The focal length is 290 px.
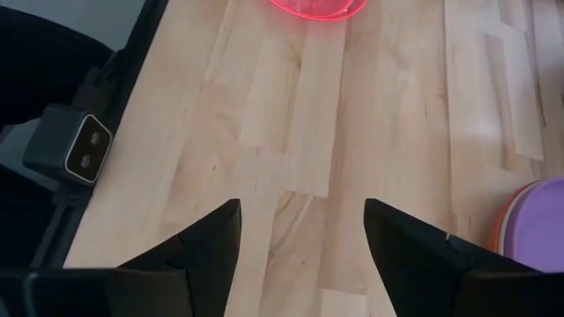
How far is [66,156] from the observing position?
181 mm

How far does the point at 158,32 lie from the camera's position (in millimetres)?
282

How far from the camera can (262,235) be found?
246 millimetres

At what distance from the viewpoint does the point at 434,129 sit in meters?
0.32

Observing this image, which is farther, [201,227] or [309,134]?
[309,134]

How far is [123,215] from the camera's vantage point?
0.23 metres

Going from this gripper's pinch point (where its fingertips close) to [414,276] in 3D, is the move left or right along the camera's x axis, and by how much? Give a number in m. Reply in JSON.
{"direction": "right", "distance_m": 0.025}

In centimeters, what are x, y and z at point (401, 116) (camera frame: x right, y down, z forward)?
(13.6, -4.9, 31.8)

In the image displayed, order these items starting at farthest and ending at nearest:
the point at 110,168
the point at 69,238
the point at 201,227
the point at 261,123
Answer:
1. the point at 261,123
2. the point at 110,168
3. the point at 69,238
4. the point at 201,227

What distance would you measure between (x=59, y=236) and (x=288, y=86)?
235 mm

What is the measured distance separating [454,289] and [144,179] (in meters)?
0.23

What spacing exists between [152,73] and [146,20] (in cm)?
6.2

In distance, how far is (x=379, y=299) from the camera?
9.97 inches

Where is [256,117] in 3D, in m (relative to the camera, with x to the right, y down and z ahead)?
(-0.023, -0.041, 0.278)

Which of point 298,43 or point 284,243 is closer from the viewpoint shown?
point 284,243

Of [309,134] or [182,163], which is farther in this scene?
[309,134]

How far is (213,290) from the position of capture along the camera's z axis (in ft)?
0.24

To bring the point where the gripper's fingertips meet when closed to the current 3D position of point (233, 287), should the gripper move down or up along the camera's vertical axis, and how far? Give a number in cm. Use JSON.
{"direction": "down", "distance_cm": 8.4}

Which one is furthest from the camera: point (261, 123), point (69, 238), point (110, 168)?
point (261, 123)

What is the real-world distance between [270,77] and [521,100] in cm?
33.6

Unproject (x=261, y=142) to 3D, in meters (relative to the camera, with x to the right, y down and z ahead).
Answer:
(-0.018, -0.017, 0.271)

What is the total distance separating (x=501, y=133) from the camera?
1.137 ft

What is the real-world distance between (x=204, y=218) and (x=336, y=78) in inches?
10.51

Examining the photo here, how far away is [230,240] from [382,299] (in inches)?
8.78

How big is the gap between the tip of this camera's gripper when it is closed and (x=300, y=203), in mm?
155

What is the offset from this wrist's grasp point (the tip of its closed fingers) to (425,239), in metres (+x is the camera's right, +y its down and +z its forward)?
(0.027, 0.002, -0.037)

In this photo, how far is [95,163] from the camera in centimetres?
21.5
